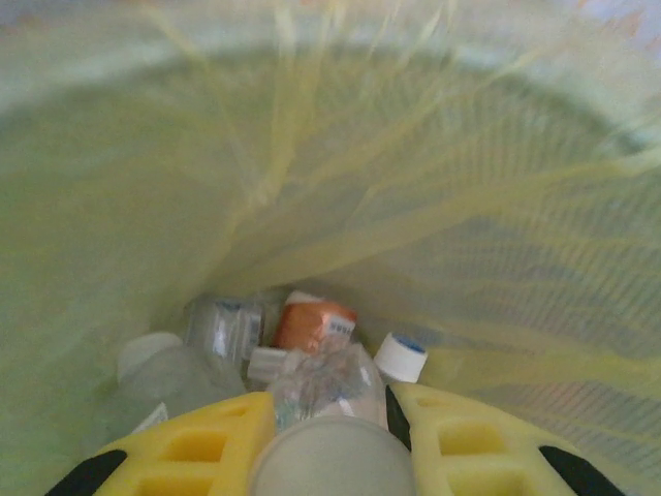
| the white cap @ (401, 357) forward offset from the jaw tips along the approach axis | 13.9cm |
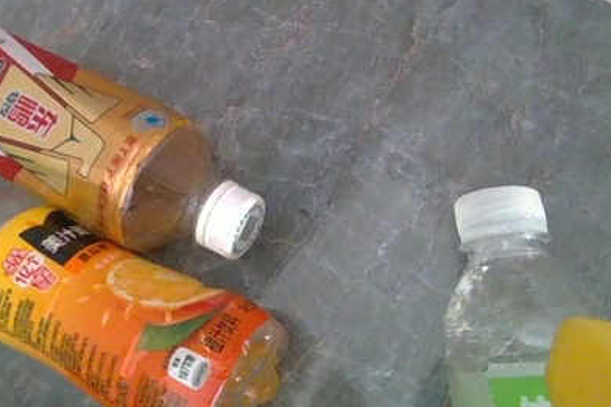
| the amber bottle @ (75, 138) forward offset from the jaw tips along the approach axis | 16.4cm |
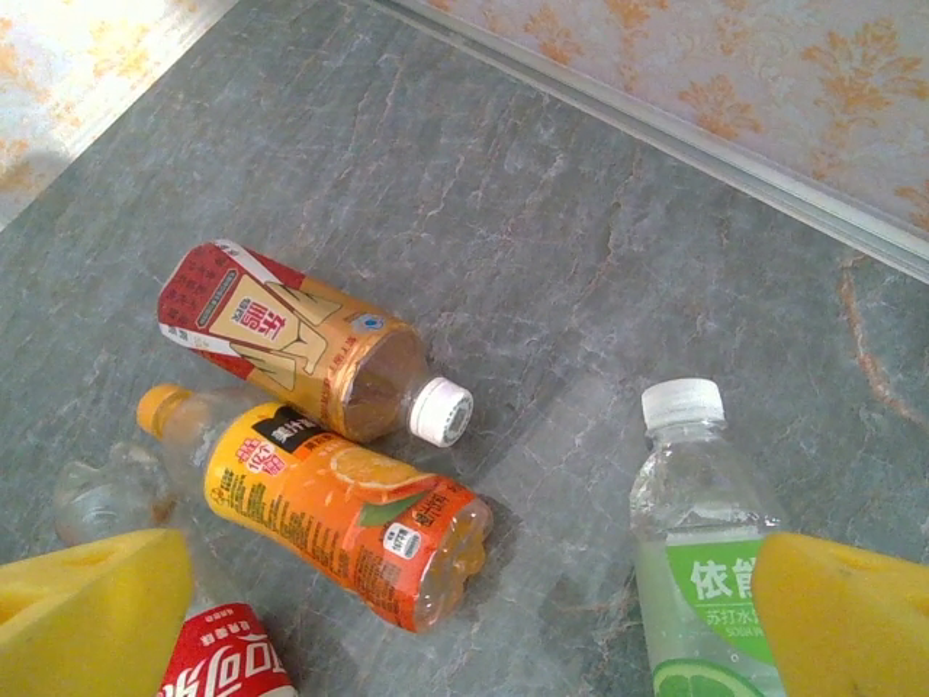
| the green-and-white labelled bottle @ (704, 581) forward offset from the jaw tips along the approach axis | 6.9cm |
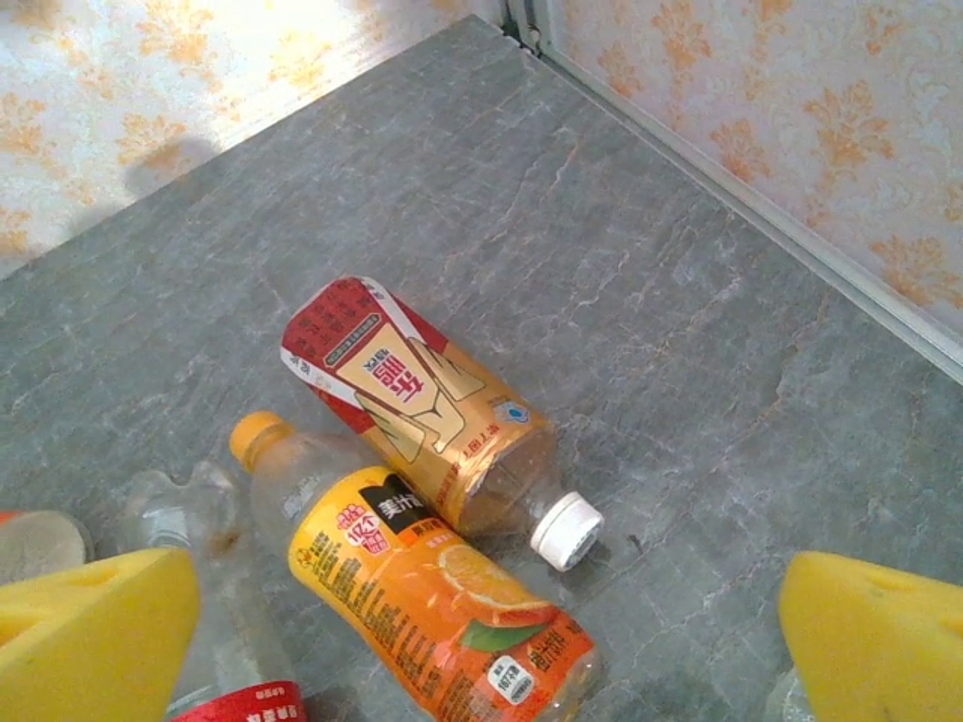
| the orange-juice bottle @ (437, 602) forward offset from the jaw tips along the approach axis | 8.8cm |
